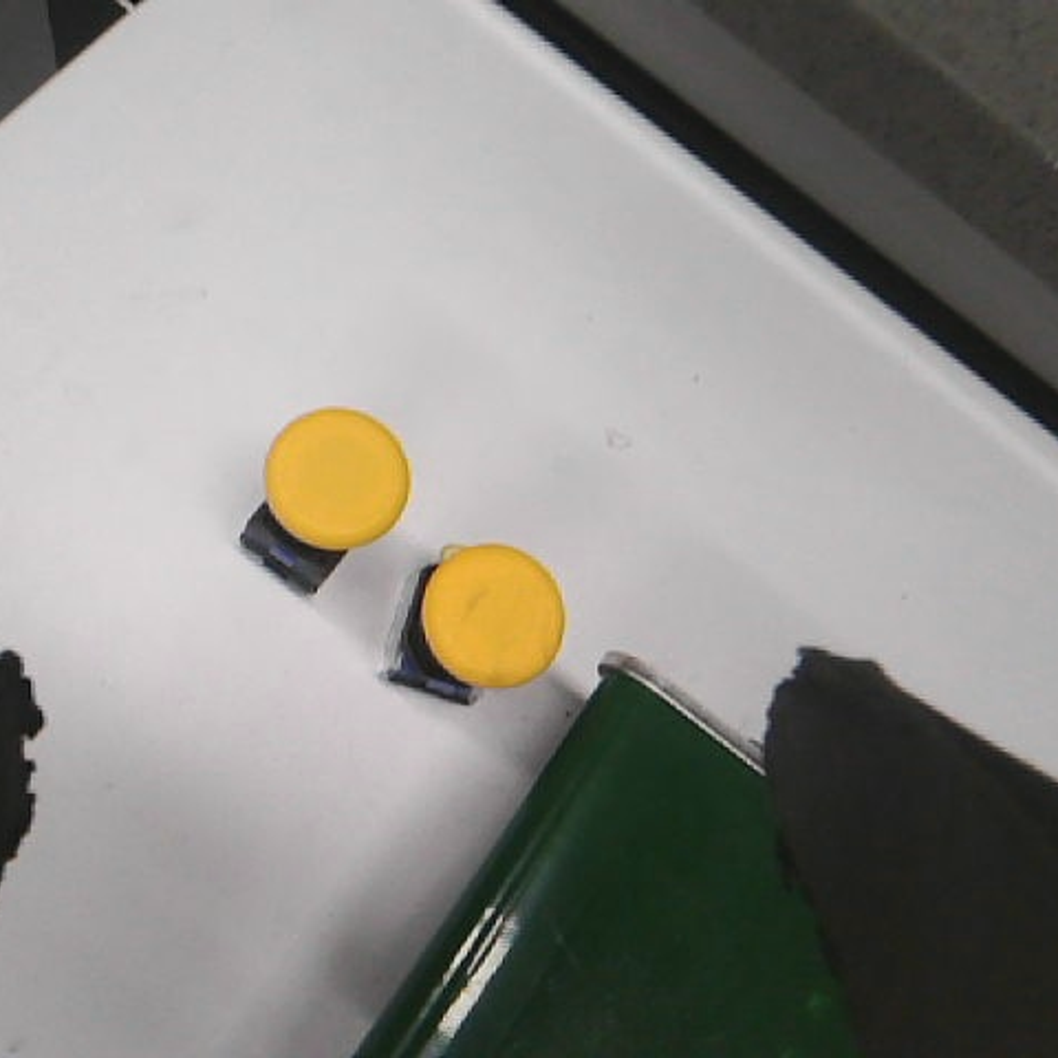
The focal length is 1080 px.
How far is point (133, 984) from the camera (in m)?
0.306
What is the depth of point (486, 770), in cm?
34.1
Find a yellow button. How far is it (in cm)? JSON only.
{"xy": [336, 463], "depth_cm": 27.9}
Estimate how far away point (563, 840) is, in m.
0.272
